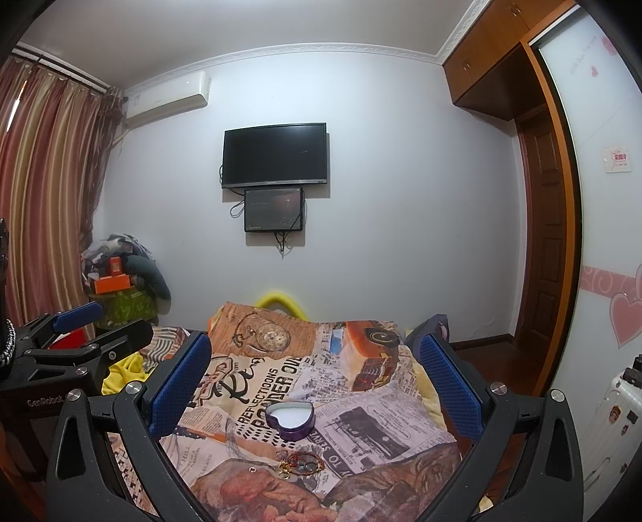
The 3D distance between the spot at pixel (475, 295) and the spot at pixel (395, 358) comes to 138 centimetres.
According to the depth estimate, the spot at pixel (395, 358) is 77 centimetres from the camera.
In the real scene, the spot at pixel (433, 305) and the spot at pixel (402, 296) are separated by 28 centimetres, point to point.
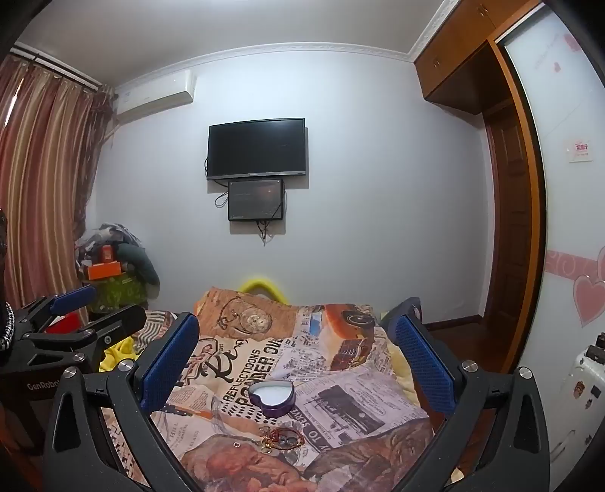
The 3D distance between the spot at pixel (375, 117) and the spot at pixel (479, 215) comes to 126 centimetres.
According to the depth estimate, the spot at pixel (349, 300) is 172 centimetres from the camera.
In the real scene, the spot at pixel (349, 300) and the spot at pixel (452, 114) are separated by 193 centimetres, point to point.
